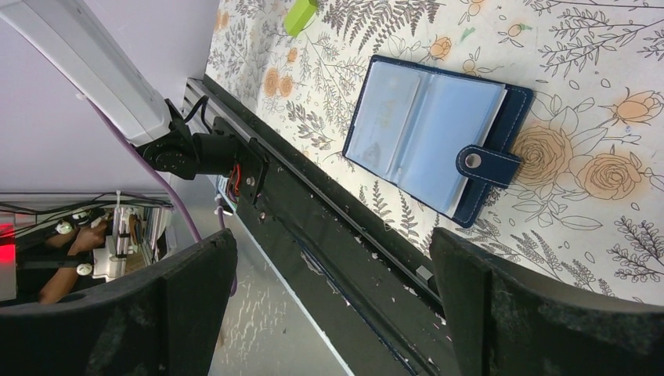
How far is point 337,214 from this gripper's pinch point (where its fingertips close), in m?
0.221

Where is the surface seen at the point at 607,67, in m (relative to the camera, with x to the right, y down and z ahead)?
(0.157, -0.072, 0.193)

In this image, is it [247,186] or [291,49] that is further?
[247,186]

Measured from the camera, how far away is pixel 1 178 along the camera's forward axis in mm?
631

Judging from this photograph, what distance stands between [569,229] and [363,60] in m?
0.234

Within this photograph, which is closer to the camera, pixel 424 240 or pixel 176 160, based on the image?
pixel 424 240

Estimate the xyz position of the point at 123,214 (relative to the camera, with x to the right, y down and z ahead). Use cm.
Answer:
(-72.9, 7.7, 115.6)

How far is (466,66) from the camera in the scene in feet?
0.843

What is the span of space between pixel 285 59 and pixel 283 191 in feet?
0.569

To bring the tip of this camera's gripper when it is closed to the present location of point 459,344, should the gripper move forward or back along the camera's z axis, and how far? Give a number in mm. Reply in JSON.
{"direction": "back", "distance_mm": 35}

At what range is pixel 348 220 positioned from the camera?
0.359m

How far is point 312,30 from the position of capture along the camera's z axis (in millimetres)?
403

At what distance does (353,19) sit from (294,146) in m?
0.162

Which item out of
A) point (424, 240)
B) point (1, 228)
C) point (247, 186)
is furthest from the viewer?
point (1, 228)

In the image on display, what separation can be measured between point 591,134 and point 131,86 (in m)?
0.411

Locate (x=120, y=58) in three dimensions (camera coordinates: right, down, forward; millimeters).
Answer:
(-222, -138, 346)

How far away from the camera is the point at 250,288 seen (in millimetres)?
503

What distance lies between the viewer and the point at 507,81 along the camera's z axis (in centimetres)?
23.4

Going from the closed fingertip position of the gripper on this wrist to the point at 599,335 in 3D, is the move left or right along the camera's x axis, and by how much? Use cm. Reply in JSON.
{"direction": "right", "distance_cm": 4.3}

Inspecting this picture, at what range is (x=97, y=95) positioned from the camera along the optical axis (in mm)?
347

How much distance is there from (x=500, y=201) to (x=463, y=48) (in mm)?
120

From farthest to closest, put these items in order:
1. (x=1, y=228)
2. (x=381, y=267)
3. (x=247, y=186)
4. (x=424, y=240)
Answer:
(x=1, y=228)
(x=247, y=186)
(x=381, y=267)
(x=424, y=240)

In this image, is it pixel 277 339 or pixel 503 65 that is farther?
pixel 277 339

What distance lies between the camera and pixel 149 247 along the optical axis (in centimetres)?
96.5

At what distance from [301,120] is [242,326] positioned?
0.333 metres

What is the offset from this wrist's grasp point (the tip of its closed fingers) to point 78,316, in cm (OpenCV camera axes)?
(-4.4, 0.3, -9.1)

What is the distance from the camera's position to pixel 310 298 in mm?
392
